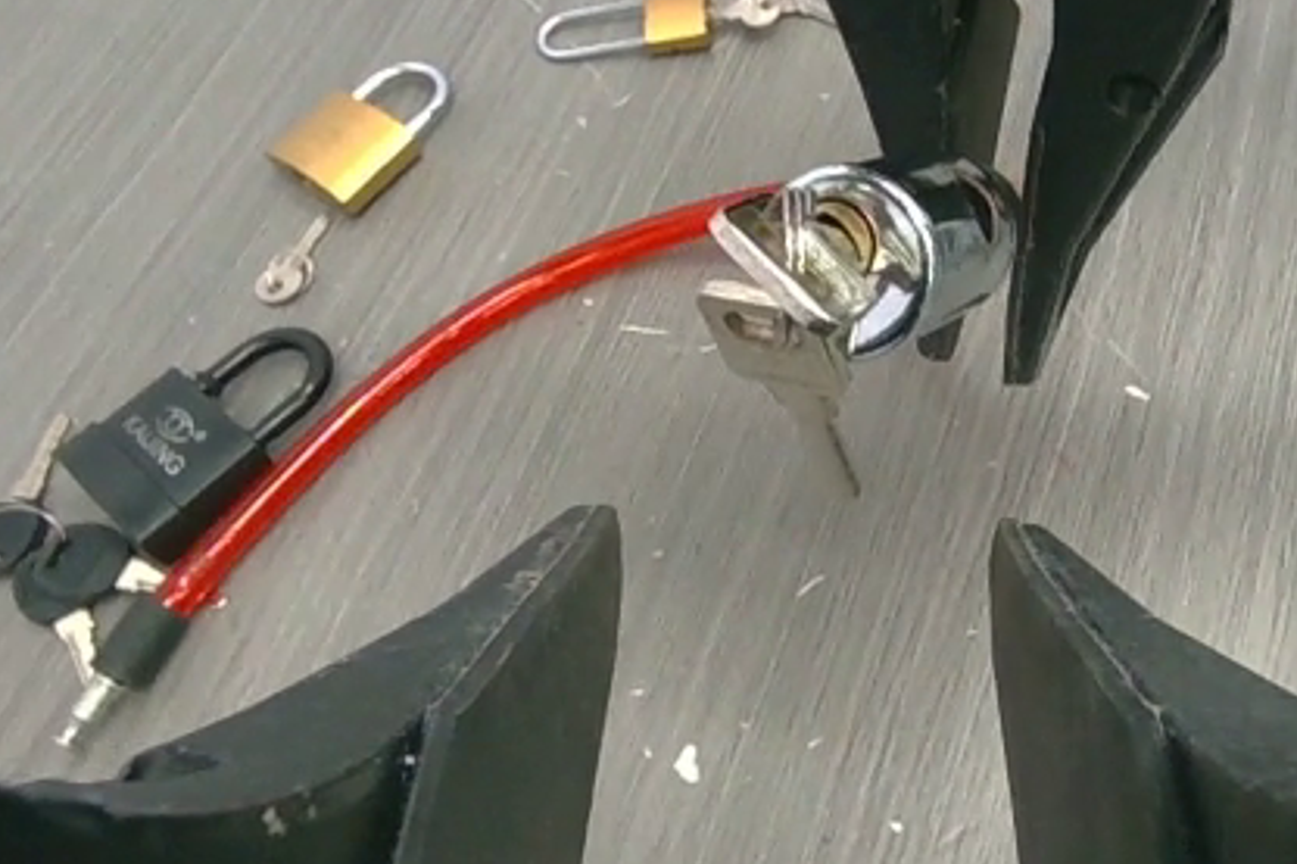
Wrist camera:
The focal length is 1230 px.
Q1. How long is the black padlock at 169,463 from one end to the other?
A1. 0.088 meters

